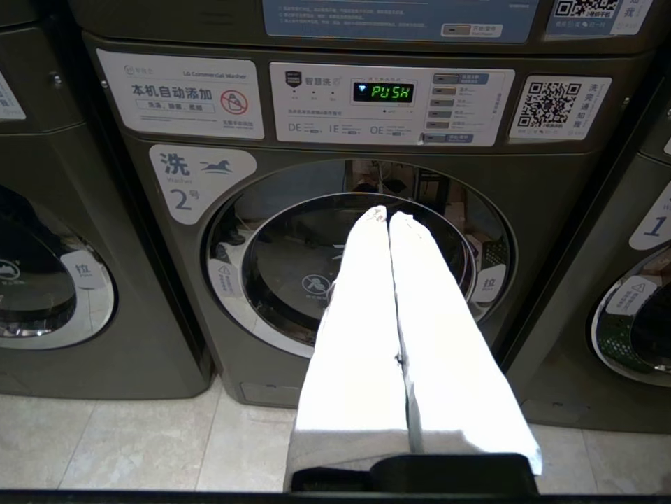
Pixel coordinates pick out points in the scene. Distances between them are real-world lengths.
dist the spot at pixel (469, 130) to the spot at pixel (46, 106) ... 545 millimeters
camera range to the tiled floor seen at (73, 447) ... 1195 millimeters
deeper object, the spot at pixel (469, 130) vs the spot at pixel (563, 449) ... the spot at pixel (563, 449)
depth gap the spot at pixel (195, 333) vs the spot at pixel (46, 106) ... 538 millimeters
estimated depth of the spot at pixel (137, 34) ... 507 millimeters
line length the spot at pixel (179, 246) to the tiled floor seen at (73, 447) ... 781 millimeters
farther from camera (the spot at pixel (179, 246) vs the spot at pixel (99, 302)) ... the spot at pixel (99, 302)
